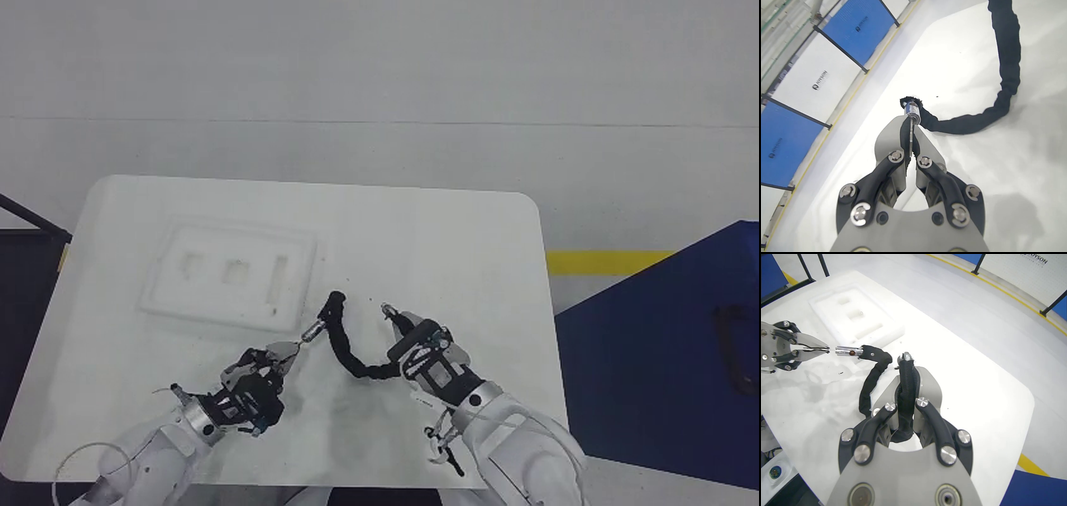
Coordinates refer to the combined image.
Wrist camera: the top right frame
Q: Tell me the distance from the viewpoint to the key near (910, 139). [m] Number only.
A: 0.115
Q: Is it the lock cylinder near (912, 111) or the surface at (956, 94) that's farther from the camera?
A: surface at (956, 94)
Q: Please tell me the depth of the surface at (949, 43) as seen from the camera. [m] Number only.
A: 0.391
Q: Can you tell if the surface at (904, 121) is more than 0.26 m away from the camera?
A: nope
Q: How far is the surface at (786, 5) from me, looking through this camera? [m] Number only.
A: 2.523
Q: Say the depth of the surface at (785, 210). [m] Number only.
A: 1.912
